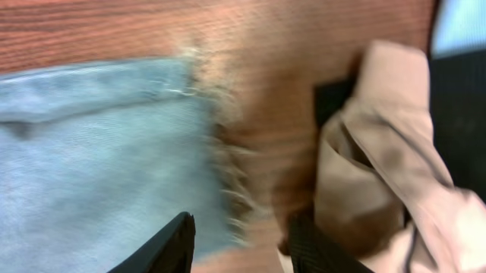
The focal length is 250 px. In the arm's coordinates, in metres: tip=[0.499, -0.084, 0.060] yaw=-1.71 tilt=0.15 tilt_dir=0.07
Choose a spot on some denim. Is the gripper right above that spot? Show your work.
Denim: pixel (107, 164)
Spot straight below the gripper: (244, 162)
Error right in the image ~ -0.090 m
Error up in the image ~ -0.004 m
Image right, in the arm's axes = (cos(yaw), sin(yaw)) = (cos(-1.71), sin(-1.71)) = (-0.139, -0.990)
Image up, in the arm's axes = (-sin(yaw), cos(yaw)) = (0.990, -0.139)
Move = error right * image right + error up * image up = -0.090 * (-0.139, -0.990) + (-0.004) * (0.990, -0.139) = (0.009, 0.090) m
Goal = tip + move = (0.499, -0.084) + (0.009, 0.090) = (0.508, 0.006) m
Length of the move = sqrt(0.009**2 + 0.090**2) = 0.090 m
Lined up (within 0.02 m)? 0.090 >= 0.02, so no
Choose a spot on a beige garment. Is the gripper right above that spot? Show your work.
Beige garment: pixel (383, 177)
Spot straight below the gripper: (244, 162)
Error right in the image ~ 0.064 m
Error up in the image ~ 0.011 m, after correcting for the viewing angle (in raw pixels, the point is below the landing spot)
Image right, in the arm's axes = (cos(yaw), sin(yaw)) = (cos(-1.71), sin(-1.71)) = (-0.139, -0.990)
Image up, in the arm's axes = (-sin(yaw), cos(yaw)) = (0.990, -0.139)
Move = error right * image right + error up * image up = 0.064 * (-0.139, -0.990) + 0.011 * (0.990, -0.139) = (0.002, -0.065) m
Goal = tip + move = (0.499, -0.084) + (0.002, -0.065) = (0.501, -0.149) m
Length of the move = sqrt(0.002**2 + (-0.065)**2) = 0.065 m
Lined up (within 0.02 m)? 0.065 >= 0.02, so no
